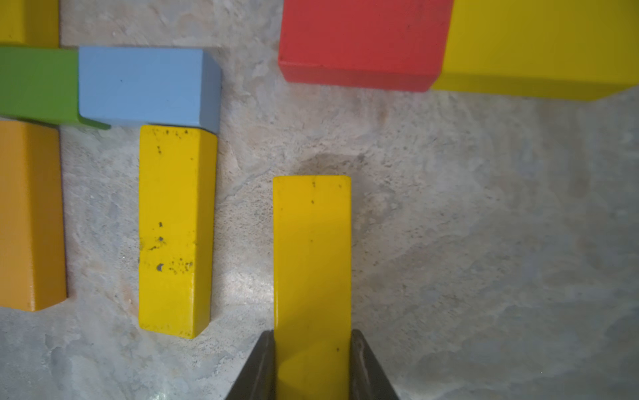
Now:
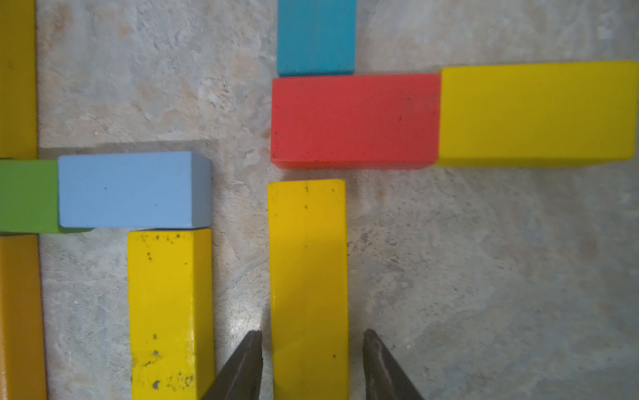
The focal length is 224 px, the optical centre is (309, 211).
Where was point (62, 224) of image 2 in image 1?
[81, 113]
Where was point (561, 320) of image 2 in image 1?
[539, 253]
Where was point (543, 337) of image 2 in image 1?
[519, 267]
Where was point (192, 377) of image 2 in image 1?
[191, 263]
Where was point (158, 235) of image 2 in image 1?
[167, 130]
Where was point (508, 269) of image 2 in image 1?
[496, 199]
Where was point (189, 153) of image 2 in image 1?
[200, 51]
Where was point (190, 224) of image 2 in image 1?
[197, 122]
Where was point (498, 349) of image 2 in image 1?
[474, 274]
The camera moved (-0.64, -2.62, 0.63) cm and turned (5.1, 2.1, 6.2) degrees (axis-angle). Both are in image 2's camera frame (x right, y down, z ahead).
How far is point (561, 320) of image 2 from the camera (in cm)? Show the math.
Match in image 1: (539, 253)
Lens distortion: small, but non-square pixels can throw off triangulation
Depth ≈ 8.9 cm
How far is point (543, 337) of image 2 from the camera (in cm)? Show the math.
Match in image 1: (519, 267)
Lens distortion: small, but non-square pixels can throw off triangulation
Depth ≈ 9.0 cm
